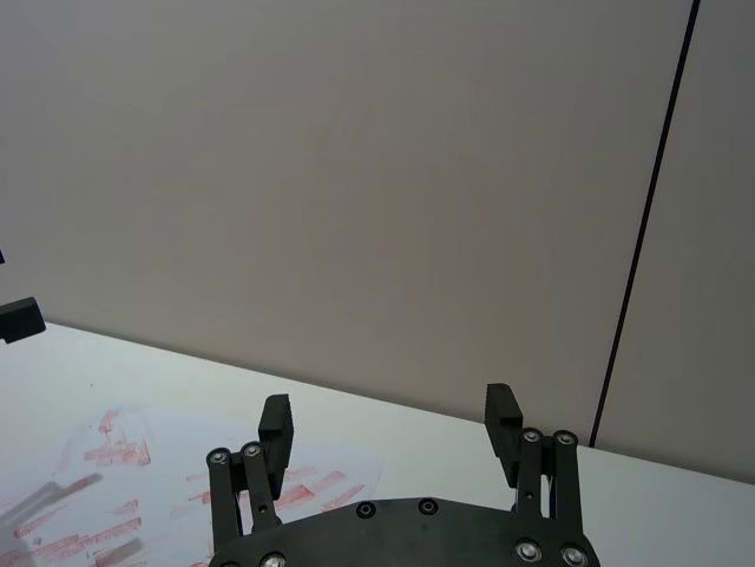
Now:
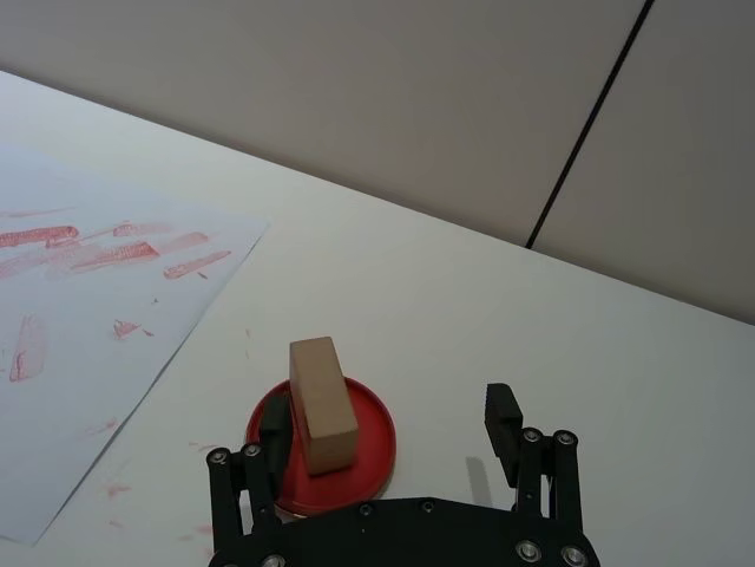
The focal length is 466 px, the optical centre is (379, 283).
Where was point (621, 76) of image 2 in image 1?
[629, 314]
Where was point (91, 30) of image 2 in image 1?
[240, 320]
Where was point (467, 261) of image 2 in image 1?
hidden
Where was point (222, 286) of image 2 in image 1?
hidden
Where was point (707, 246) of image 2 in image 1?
[747, 429]
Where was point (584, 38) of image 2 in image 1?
[594, 293]
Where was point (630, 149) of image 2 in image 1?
[653, 361]
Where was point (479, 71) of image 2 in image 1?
[523, 321]
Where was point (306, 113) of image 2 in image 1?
[397, 361]
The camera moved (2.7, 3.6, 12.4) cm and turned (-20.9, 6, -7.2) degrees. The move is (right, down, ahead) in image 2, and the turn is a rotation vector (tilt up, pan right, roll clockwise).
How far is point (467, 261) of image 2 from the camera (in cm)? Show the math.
Match in image 1: hidden, so can't triangulate
Depth ≈ 34.2 cm
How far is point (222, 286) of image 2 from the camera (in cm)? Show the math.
Match in image 1: hidden, so can't triangulate
Depth ≈ 28.0 cm
